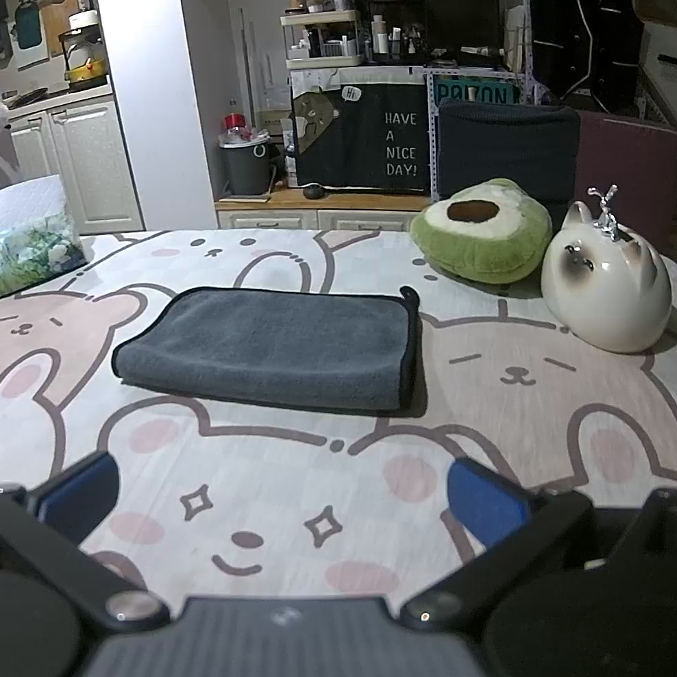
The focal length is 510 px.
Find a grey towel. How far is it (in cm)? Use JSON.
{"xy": [244, 345], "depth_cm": 52.6}
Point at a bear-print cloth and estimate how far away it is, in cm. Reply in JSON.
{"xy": [237, 499], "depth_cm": 38.0}
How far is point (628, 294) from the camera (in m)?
0.422
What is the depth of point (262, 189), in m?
2.378
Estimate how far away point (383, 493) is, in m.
0.370
